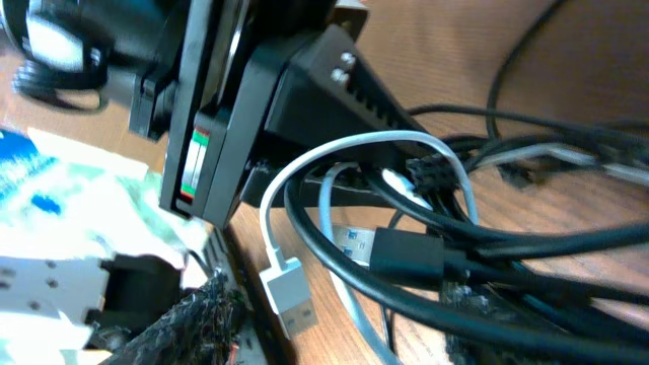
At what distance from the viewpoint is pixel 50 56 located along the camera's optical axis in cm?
9.6

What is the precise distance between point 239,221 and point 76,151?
495 millimetres

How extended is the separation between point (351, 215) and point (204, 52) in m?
0.247

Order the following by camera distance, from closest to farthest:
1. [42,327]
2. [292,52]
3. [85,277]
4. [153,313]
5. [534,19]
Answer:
[292,52]
[534,19]
[42,327]
[85,277]
[153,313]

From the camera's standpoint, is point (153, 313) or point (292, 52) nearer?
point (292, 52)

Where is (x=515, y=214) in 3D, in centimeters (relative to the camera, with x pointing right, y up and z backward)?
(11.7, -2.0, -19.7)

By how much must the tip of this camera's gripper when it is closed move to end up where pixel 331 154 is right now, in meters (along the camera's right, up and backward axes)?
(0.003, 0.043, -0.003)

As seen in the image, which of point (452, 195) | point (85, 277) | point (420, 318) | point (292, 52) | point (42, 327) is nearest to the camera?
point (420, 318)

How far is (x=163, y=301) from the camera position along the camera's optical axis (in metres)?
0.320

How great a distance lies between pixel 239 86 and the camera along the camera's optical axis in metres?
0.092

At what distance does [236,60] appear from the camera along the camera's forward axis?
8.6cm

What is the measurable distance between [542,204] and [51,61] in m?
0.231

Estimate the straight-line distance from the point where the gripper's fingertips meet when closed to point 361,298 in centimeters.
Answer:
18.9

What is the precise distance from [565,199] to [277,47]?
177mm

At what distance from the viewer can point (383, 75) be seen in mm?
343

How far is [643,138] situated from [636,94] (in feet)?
0.084

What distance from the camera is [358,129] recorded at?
0.095 metres

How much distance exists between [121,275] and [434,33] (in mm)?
366

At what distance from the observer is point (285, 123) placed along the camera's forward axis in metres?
0.089

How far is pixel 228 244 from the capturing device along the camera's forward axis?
489 mm

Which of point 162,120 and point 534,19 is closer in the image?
point 162,120

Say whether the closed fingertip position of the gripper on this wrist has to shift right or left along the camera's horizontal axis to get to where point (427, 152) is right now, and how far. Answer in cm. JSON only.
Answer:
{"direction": "right", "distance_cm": 3.9}

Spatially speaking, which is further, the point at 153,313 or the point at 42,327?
the point at 153,313

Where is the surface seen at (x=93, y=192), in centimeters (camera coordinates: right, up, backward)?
(-54.6, -2.7, -78.2)

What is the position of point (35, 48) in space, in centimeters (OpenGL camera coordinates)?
(-8.4, 3.9, -9.6)

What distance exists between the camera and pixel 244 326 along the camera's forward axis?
1.160 feet

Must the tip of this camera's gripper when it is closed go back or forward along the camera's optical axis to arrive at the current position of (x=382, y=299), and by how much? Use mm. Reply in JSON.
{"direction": "back", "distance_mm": 27}
